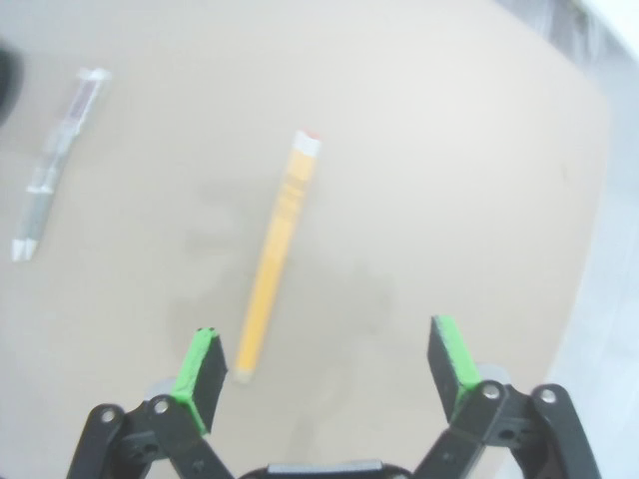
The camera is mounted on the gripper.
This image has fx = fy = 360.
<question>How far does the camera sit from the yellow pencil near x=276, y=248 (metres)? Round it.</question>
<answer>0.24 meters</answer>
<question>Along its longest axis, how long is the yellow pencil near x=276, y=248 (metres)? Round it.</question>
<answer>0.18 meters</answer>
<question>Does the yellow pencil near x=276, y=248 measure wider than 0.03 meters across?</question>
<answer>No</answer>
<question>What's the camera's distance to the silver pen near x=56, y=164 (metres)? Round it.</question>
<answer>0.20 meters</answer>
